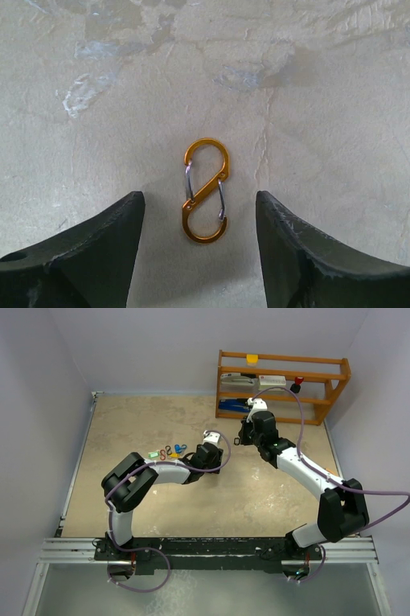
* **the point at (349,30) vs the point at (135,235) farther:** point at (349,30)
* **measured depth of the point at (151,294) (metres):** 0.155
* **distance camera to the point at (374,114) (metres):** 0.169
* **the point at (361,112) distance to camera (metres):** 0.168
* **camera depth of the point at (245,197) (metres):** 0.161
